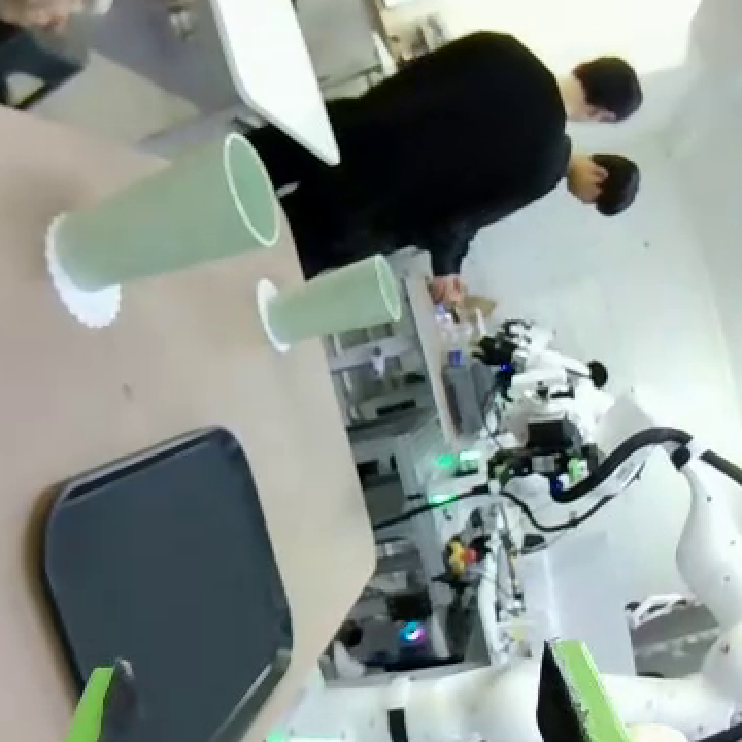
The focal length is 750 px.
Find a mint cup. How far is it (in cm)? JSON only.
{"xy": [203, 211], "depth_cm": 51.1}
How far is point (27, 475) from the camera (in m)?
0.475
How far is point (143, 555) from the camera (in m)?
0.574
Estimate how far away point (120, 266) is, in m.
0.564
